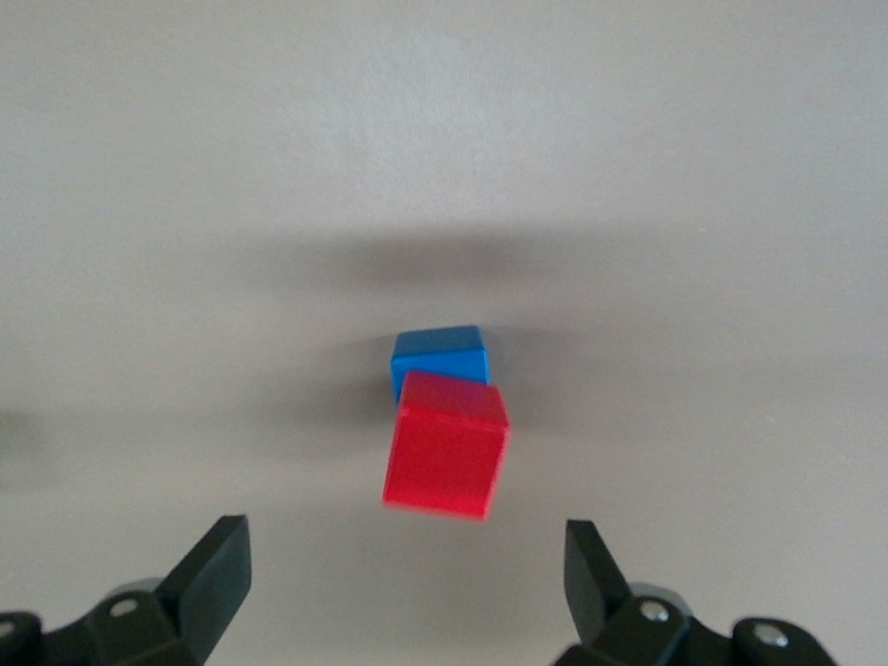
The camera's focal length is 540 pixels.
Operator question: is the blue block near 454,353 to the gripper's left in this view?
no
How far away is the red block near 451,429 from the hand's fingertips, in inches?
about 3.1 in
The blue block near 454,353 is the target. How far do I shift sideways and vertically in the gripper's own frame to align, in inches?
0.6 in to the right, 1.4 in up
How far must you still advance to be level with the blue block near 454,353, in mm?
about 129 mm
